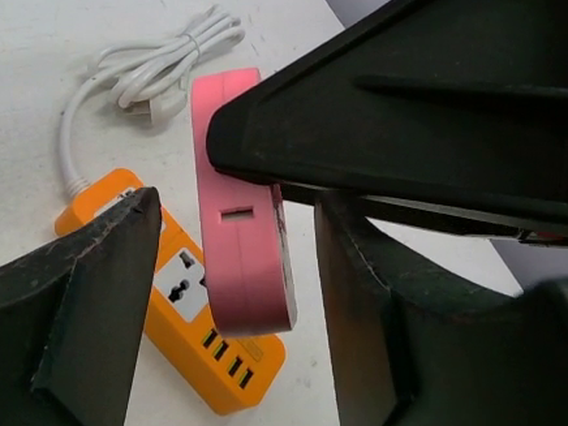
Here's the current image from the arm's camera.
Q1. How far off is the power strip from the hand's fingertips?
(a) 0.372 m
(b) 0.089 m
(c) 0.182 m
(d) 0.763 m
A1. c

